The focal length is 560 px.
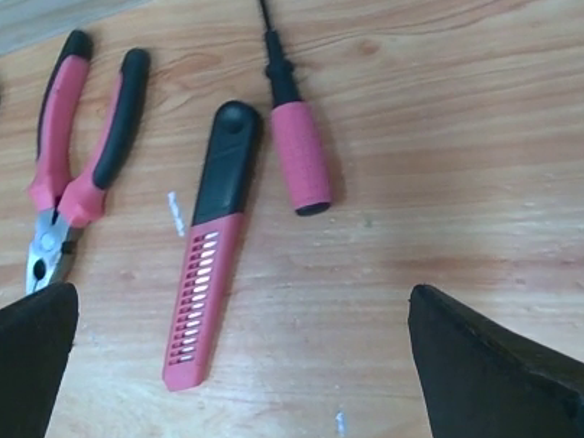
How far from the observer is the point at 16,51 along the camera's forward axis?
1.134 ft

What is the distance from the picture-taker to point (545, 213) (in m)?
0.266

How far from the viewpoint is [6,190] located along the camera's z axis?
346 mm

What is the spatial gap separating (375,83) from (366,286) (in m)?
0.103

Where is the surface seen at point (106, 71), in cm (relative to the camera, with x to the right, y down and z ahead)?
(-11.0, -8.7, 32.9)

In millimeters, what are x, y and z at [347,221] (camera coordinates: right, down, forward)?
(28, 2, 290)

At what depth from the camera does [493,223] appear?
0.272m

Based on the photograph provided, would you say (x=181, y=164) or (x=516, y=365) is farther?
(x=181, y=164)

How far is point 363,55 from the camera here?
289mm

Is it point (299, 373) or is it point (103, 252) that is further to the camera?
point (103, 252)

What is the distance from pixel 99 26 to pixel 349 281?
0.209m

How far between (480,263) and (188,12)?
0.207 metres

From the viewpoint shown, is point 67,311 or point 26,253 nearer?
point 67,311

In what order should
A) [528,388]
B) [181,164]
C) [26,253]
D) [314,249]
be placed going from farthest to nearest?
1. [26,253]
2. [181,164]
3. [314,249]
4. [528,388]

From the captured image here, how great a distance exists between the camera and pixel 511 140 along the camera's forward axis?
27.1 centimetres

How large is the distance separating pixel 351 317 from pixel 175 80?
0.163 metres

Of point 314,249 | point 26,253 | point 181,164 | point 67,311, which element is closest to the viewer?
point 67,311

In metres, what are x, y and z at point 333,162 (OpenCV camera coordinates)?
(0.021, -0.029, 0.292)

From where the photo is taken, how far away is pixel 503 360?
0.095 m

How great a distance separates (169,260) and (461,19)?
0.198m

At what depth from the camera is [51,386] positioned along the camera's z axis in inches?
5.13

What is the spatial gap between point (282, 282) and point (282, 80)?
0.344 feet

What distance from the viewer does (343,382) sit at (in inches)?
11.40
